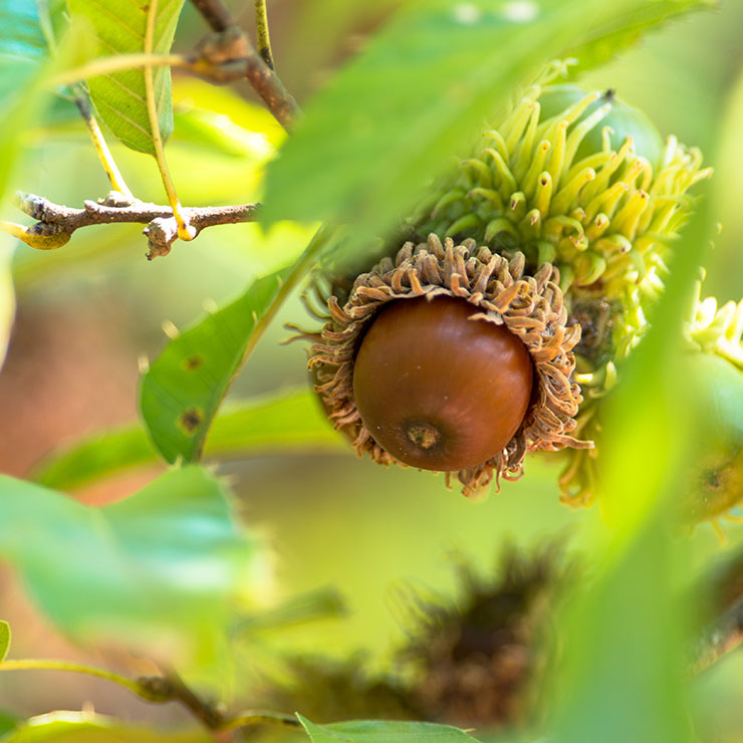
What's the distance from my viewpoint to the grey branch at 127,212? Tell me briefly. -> 15.8 cm, roughly.
